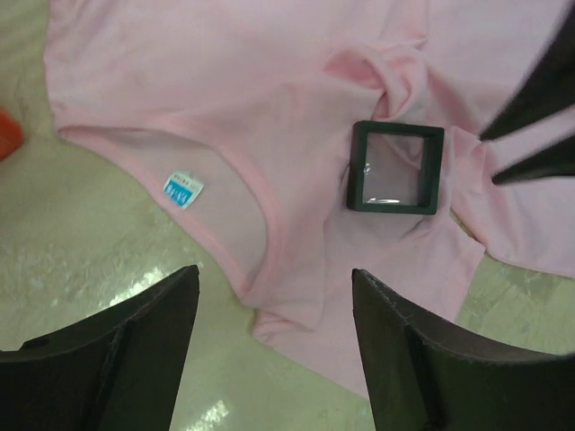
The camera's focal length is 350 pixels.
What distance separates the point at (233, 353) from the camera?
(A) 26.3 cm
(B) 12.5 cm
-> (A) 26.3 cm
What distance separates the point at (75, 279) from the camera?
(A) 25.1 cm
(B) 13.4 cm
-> (A) 25.1 cm
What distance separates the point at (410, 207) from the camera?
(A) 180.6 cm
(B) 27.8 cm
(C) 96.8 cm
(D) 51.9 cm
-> (B) 27.8 cm
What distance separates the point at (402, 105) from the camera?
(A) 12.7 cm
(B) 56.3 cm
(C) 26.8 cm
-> (C) 26.8 cm
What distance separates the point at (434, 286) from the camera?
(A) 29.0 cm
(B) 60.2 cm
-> (A) 29.0 cm
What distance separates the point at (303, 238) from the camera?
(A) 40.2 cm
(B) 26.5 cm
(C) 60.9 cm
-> (B) 26.5 cm
